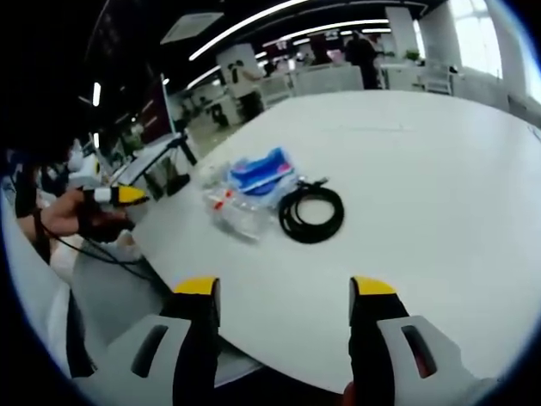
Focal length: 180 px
Work out which of point [332, 104] and point [248, 55] is closer to the camera.
1. point [332, 104] 2. point [248, 55]

1

Length of the straight line joining point [332, 104] and point [391, 212]?
1. 0.67 m 2. 1.21 m

1

How far is point [217, 97] located from point [249, 97]?
1. 1.58 m 2. 0.80 m

1

Of point [230, 250] and point [391, 212], which lies nearer to the camera?
1. point [230, 250] 2. point [391, 212]

2

Which sits closer to the camera, point [392, 80] or point [249, 97], in this frame?
1. point [392, 80] 2. point [249, 97]

1

